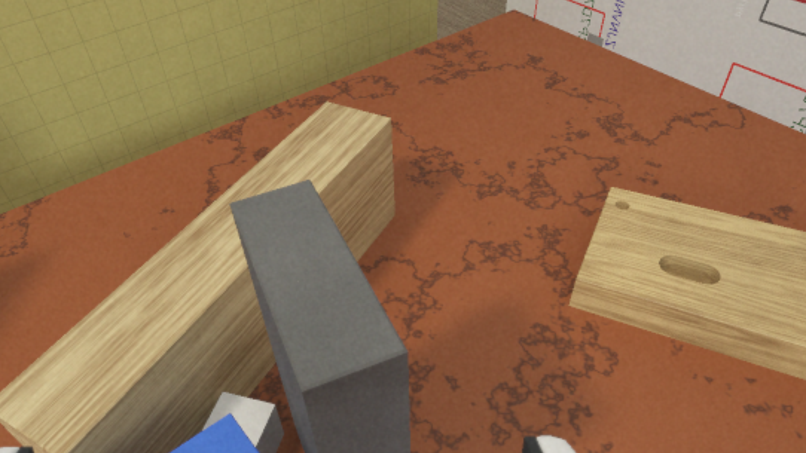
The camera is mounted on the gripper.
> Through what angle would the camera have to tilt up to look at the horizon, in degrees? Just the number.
42
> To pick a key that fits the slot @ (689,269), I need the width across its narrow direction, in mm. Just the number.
17
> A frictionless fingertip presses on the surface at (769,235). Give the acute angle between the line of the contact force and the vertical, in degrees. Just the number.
0
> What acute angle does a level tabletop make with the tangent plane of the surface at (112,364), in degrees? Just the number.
0
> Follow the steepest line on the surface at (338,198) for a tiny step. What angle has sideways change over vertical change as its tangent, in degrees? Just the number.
0
